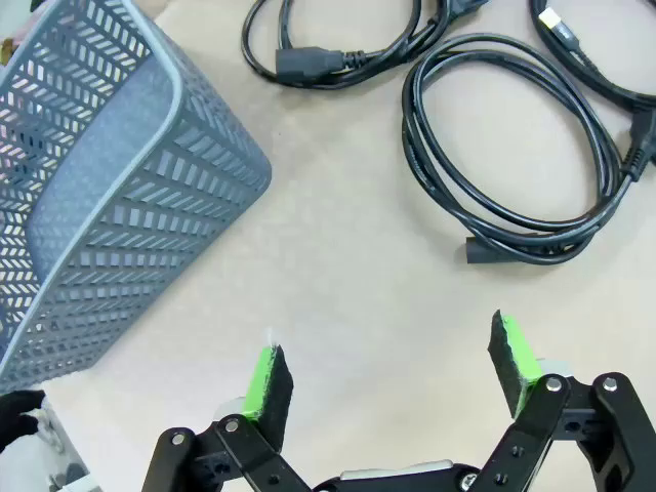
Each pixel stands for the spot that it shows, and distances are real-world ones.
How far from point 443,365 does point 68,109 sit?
398mm

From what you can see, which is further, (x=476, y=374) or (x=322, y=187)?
(x=322, y=187)

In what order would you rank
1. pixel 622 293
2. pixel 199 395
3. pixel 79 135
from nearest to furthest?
1. pixel 622 293
2. pixel 199 395
3. pixel 79 135

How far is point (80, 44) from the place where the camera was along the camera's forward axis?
23.7 cm

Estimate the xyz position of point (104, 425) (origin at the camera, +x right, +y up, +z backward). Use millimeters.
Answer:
(-225, -173, -294)

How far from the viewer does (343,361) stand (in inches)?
9.48

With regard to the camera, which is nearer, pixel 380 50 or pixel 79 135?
pixel 380 50

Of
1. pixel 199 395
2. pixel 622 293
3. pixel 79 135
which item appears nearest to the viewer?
pixel 622 293

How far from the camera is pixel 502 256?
20.2 centimetres

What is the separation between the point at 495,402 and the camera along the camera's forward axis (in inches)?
8.42

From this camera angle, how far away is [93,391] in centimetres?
29.9

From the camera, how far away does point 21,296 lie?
0.289 metres

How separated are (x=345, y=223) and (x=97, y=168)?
0.254 metres

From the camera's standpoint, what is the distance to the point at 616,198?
0.178m

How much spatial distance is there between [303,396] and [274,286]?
3.14 inches

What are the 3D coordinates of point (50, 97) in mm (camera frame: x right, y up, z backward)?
(-262, 145, -257)

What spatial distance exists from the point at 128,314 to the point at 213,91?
0.612 ft

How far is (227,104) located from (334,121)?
92 millimetres

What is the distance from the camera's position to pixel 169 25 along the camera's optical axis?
0.306 meters

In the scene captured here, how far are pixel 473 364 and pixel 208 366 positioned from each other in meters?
0.191

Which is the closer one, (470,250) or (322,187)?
(470,250)

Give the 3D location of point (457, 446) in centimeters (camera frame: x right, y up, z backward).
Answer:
(8.7, -13.1, -21.8)

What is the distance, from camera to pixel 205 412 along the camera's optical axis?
26.5cm
